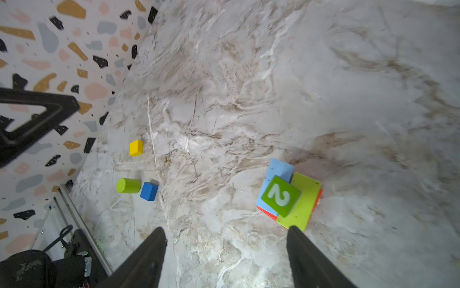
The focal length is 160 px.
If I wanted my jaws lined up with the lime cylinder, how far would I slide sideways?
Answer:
Around 8 in left.
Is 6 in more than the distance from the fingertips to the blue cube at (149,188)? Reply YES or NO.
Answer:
NO
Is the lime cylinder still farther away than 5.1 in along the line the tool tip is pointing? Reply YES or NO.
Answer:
YES
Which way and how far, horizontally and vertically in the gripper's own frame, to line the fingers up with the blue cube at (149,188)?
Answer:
You'd move 6 in left and 6 in down.
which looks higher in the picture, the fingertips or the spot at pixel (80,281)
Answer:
In the picture, the fingertips appear higher than the spot at pixel (80,281).
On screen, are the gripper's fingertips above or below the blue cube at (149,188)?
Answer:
The gripper's fingertips appear below the blue cube at (149,188) in the image.
